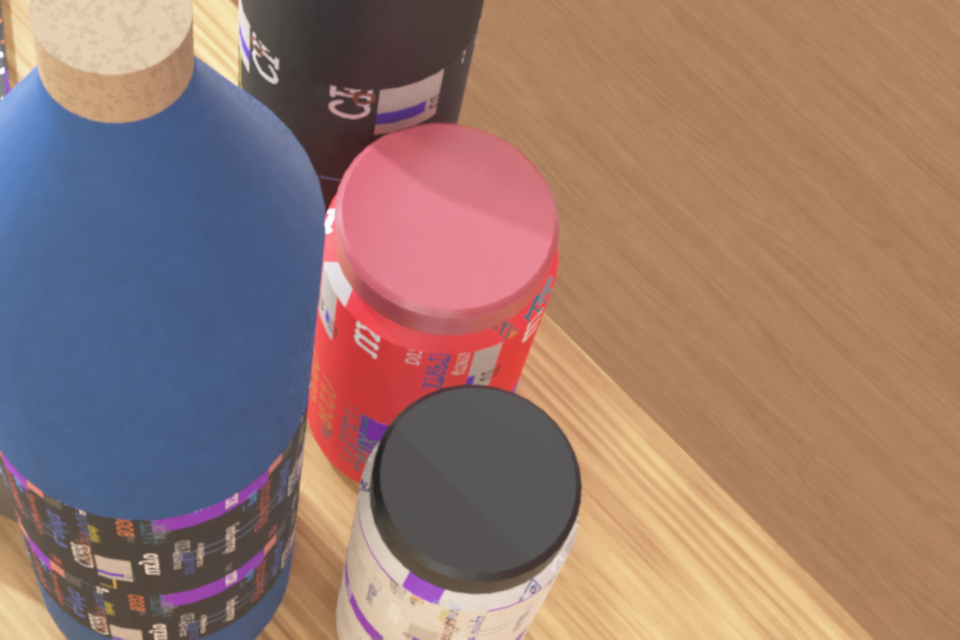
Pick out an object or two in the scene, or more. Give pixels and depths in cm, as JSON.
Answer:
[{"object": "jar", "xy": [460, 520], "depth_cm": 45.9}]

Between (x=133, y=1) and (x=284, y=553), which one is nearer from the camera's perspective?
(x=133, y=1)

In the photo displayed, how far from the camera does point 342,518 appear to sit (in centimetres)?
60.0

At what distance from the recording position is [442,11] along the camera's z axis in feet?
1.579

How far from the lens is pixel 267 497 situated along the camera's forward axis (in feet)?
1.507

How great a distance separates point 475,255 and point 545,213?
0.027m

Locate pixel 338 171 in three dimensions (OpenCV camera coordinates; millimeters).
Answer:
(-46, -48, 545)

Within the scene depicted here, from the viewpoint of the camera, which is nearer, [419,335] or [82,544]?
[82,544]

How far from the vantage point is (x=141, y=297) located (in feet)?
1.137

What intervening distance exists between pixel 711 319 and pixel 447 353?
1.253 meters

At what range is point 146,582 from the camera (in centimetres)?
47.4

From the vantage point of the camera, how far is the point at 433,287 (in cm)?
48.4

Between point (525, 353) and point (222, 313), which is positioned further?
point (525, 353)

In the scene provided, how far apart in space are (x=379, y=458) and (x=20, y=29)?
0.307 meters

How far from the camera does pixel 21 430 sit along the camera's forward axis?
39.6 cm

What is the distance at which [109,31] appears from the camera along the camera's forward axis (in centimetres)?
30.8

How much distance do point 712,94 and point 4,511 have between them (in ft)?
4.537

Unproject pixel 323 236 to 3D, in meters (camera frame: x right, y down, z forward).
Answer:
(-0.036, -0.019, 0.384)
